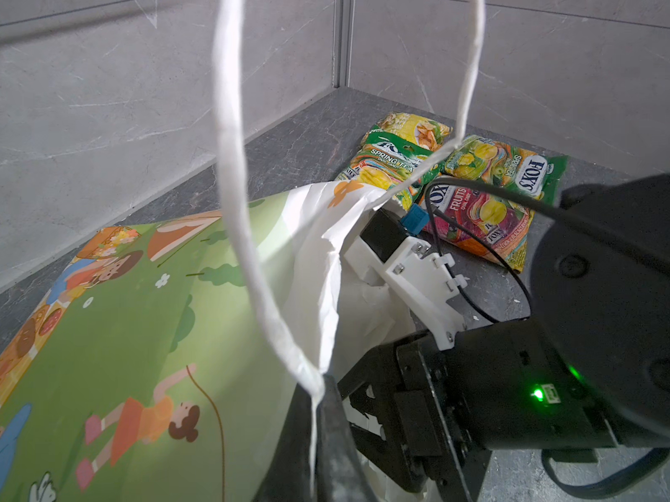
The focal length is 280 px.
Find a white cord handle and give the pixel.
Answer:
(237, 182)

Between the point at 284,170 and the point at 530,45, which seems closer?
the point at 284,170

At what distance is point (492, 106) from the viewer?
617mm

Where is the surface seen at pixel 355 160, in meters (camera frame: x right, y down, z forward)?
(0.031, -0.135, 0.439)

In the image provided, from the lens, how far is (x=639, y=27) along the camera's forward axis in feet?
1.481

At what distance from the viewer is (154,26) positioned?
1.172ft

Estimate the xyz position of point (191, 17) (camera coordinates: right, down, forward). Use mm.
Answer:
(-214, -324, 390)

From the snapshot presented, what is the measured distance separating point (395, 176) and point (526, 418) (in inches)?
12.97

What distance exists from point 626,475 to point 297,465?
16.9 cm

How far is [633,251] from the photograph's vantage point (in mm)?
78

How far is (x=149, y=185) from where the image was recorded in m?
0.443

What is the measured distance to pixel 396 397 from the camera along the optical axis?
0.150 m

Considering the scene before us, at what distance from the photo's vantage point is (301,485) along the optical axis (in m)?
0.059

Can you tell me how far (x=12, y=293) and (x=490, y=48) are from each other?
853mm

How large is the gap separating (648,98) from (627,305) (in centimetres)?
65.9

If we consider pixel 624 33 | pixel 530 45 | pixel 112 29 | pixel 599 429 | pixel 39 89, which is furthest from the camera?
pixel 530 45

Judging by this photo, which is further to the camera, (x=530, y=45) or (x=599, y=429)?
(x=530, y=45)

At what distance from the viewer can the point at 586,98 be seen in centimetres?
53.2
